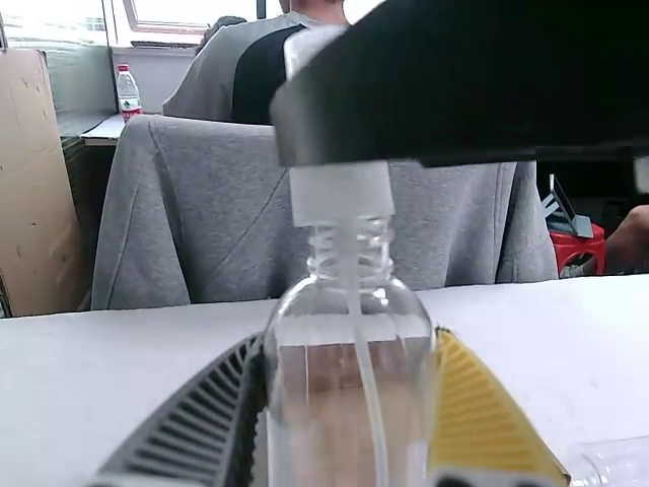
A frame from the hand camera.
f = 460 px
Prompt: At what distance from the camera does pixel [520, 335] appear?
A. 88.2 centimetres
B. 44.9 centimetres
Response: B.

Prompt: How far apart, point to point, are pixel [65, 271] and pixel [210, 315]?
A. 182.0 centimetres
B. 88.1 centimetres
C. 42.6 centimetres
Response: B.

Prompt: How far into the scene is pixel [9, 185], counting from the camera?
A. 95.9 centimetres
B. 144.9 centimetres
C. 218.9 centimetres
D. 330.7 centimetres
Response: A.

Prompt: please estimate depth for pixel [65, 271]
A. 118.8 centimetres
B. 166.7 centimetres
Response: A.

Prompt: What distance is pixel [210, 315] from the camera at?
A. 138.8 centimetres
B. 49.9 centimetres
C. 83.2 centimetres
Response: B.

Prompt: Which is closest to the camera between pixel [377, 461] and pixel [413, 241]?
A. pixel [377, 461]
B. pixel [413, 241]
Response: A.

